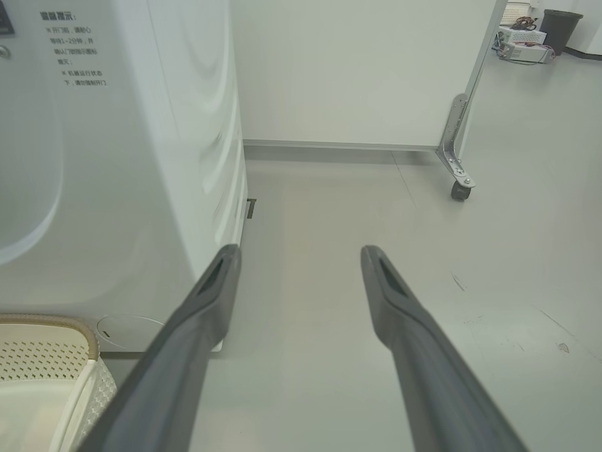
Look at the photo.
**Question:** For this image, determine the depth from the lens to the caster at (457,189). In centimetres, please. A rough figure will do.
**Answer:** 85 cm

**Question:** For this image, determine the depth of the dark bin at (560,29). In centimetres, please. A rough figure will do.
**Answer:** 218 cm

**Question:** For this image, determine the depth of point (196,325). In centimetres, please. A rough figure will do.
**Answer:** 7 cm

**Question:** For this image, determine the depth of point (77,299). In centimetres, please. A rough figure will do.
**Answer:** 36 cm

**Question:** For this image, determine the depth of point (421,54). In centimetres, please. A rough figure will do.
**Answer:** 77 cm

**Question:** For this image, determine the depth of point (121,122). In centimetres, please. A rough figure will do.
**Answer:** 22 cm

